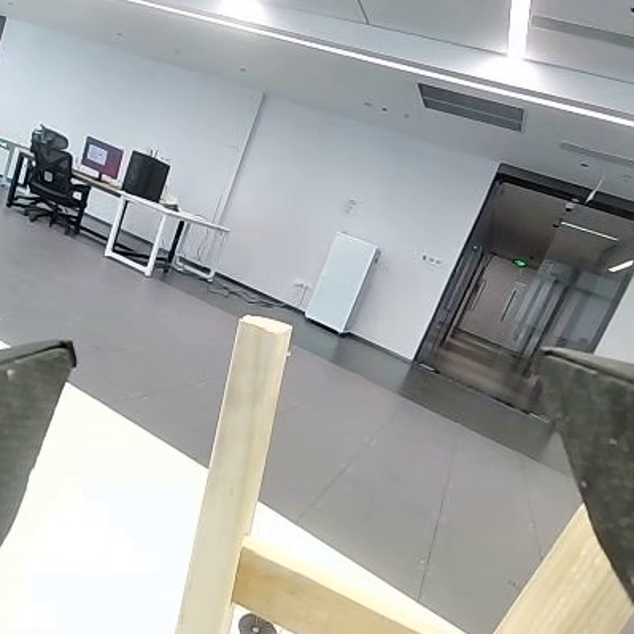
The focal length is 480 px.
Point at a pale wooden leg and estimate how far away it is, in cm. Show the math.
Position in the image: (259, 345)
Edges: (203, 495), (254, 505)
Size in pixels = √((254 - 203)² + (505 - 495)²) = 52 px
Physical size ≈ 2.2 cm
Depth = focal length · physical size / size in pixels = 480 · 2.2 / 52 = 20.3 cm
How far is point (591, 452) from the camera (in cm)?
7.7
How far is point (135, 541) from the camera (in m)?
0.38
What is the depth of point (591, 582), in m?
0.18
